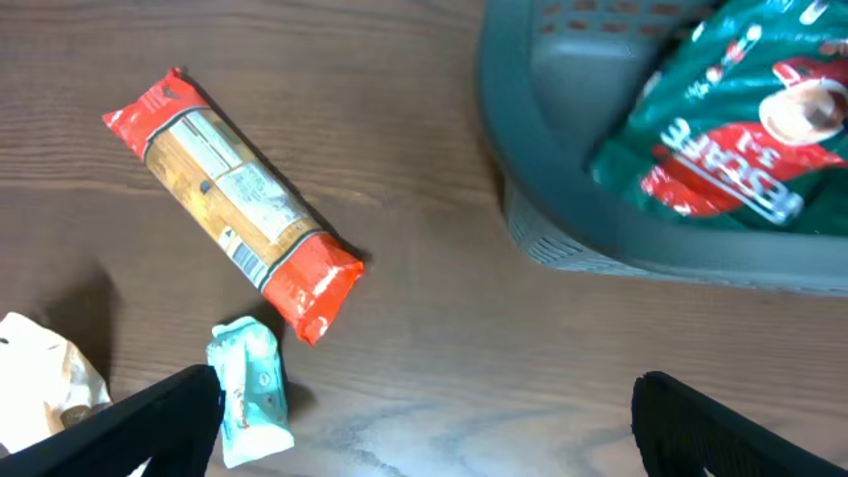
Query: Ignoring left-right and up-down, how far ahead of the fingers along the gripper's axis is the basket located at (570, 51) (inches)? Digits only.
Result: 15.4
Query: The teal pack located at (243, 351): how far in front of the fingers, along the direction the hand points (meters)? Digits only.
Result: 0.207
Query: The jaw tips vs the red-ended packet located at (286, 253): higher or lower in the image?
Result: Lower.
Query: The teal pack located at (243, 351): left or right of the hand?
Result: left
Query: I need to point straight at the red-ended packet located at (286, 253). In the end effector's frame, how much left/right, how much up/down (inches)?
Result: left by 4.8, down by 4.1
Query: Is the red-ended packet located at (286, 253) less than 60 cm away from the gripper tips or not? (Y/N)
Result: Y.
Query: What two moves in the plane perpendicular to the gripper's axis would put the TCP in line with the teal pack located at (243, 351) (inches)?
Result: left by 6.0, down by 6.6
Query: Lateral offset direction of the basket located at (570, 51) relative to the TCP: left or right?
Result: right
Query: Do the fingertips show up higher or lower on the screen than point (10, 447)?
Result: Higher.
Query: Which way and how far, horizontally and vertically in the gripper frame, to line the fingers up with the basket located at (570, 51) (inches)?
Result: right by 5.6, up by 2.1
